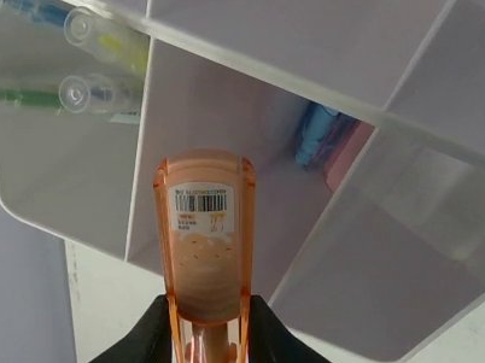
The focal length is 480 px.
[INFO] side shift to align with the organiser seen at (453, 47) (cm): right by 5.2
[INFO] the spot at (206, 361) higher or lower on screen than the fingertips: lower
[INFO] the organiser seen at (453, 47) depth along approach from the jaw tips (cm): 1.5
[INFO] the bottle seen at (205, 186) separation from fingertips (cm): 4.9
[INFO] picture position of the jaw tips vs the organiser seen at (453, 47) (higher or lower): lower
